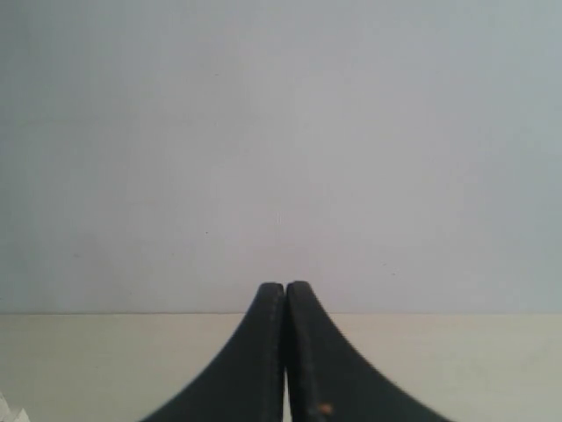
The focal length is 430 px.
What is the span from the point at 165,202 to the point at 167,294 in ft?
0.607

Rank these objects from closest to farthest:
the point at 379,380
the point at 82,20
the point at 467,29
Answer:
1. the point at 379,380
2. the point at 467,29
3. the point at 82,20

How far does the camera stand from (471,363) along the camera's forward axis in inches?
24.95

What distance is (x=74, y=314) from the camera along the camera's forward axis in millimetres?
812

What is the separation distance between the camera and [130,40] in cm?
58.4

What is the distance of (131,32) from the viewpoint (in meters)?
0.580

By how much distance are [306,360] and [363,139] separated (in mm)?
558

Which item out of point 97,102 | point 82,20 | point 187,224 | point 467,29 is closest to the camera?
point 467,29

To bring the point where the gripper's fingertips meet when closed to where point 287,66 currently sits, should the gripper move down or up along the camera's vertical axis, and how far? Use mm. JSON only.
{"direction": "up", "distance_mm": 205}

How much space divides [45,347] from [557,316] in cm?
84.6

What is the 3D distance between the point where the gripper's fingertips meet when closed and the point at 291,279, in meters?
0.622

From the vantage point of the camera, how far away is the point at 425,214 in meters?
0.656

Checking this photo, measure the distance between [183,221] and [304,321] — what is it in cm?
63.3

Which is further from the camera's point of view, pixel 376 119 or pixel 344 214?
pixel 344 214

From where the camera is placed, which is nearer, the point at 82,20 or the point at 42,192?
the point at 82,20

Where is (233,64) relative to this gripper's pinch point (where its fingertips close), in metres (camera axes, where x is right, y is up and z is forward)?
(-0.065, 0.209, 0.465)

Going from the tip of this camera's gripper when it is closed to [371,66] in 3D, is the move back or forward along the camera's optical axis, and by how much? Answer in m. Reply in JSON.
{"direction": "forward", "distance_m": 0.450}

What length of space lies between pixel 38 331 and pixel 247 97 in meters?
0.562

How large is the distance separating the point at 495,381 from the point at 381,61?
0.461 metres

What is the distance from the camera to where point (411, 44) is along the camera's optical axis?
554 mm

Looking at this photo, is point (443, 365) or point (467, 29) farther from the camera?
point (443, 365)

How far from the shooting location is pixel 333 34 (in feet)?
1.829

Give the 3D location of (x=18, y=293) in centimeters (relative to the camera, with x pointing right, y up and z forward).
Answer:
(-47.9, -18.1, 80.3)

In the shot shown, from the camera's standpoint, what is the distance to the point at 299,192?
66.1cm

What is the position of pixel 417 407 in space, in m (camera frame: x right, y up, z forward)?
(0.020, -0.031, 0.064)

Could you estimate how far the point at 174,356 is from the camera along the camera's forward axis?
2.273 feet

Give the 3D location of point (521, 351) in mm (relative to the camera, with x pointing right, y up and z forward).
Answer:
(357, -231, 647)
